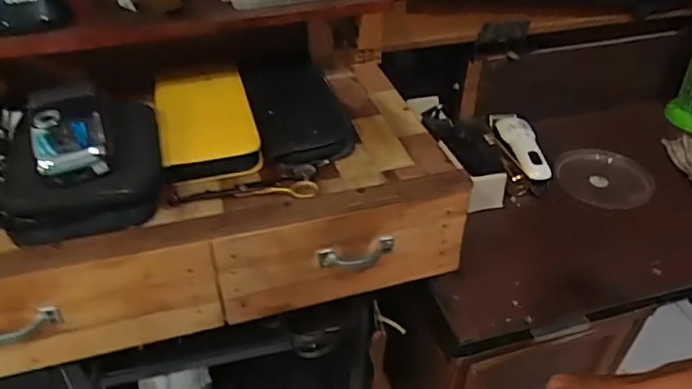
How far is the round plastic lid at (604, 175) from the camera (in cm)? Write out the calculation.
Opposite edges: (554, 165), (655, 190)
Physical span ≈ 14.9 cm
Span in the image = √((655 − 554)² + (190 − 165)²) = 104 px
Focal length ≈ 530 px
Distance = focal length × physical span ÷ span in the image = 530 × 14.9 ÷ 104 = 75.9 cm
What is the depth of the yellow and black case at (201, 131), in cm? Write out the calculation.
Opposite edges: (199, 68), (216, 179)
Physical span ≈ 12.0 cm
Span in the image = √((216 − 199)² + (179 − 68)²) = 112 px
Distance = focal length × physical span ÷ span in the image = 530 × 12.0 ÷ 112 = 56.8 cm
